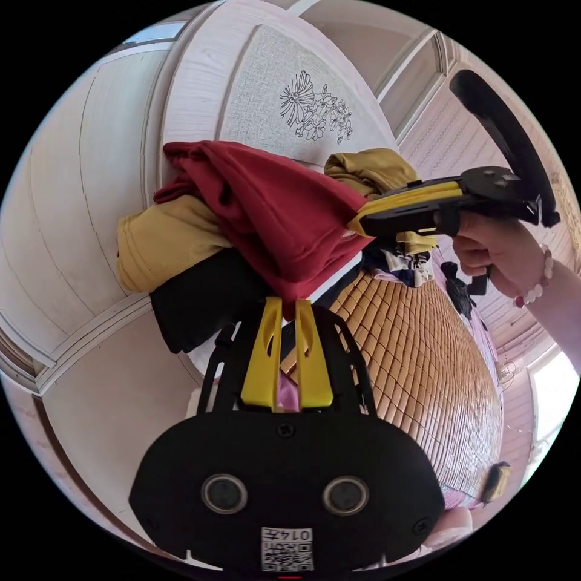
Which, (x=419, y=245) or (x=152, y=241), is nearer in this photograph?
(x=152, y=241)

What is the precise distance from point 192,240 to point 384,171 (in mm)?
417

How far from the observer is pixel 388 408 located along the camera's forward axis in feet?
0.661

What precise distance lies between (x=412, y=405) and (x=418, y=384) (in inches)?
1.99

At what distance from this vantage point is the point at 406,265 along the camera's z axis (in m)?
0.332

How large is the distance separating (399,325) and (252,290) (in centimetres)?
32.5

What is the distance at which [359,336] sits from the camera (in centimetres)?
25.9

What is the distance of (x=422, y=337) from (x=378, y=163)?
1.414 feet

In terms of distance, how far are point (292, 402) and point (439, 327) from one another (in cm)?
53.2

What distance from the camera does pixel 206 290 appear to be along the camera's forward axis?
0.454 feet

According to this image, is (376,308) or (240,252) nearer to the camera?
(240,252)

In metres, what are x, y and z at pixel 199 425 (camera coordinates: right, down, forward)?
(-0.033, 0.045, 0.044)

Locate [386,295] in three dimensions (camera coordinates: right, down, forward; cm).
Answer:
(21.9, -0.2, 36.6)

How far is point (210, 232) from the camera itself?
0.450 ft

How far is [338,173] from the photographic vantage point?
1.080ft

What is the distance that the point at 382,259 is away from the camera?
0.338 meters

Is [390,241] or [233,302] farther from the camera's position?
[390,241]

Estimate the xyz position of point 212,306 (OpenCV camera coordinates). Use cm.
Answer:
(-7.0, 0.9, 13.9)

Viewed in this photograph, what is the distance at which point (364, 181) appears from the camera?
29.7 centimetres

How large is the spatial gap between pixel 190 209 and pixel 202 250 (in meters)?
0.040

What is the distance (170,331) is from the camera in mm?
122
